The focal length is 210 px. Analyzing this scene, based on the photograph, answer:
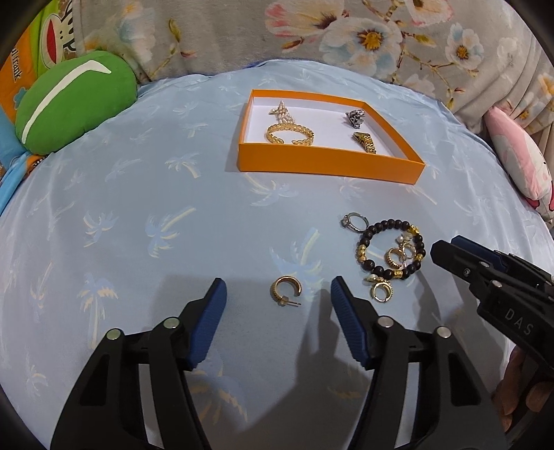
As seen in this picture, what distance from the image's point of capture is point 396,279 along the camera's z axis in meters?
0.135

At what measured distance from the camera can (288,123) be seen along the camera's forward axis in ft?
0.882

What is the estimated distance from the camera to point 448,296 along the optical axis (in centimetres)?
12.4

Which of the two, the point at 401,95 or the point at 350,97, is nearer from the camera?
the point at 350,97

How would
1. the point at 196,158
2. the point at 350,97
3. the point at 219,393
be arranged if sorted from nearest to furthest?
1. the point at 219,393
2. the point at 196,158
3. the point at 350,97

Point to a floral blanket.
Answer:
(345, 35)

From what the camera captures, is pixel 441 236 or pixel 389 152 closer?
pixel 441 236

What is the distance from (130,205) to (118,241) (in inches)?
1.61

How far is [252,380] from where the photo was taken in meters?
0.090

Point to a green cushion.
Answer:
[75,101]

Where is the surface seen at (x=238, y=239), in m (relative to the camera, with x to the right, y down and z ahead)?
(-0.027, 0.010, 0.150)

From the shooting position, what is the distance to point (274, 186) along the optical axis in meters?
0.191

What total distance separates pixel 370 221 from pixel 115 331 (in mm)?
189

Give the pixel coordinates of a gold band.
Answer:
(365, 142)

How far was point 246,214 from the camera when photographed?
0.166 meters

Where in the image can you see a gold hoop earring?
[286,290]

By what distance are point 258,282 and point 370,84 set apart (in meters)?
0.514

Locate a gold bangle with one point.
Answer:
[289, 135]

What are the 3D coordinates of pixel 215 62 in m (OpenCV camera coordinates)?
(-0.153, -0.406, 0.401)

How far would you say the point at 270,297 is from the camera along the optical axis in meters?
0.124

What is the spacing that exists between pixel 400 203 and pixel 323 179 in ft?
0.278

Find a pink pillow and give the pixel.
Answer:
(516, 155)

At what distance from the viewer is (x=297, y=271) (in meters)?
0.136
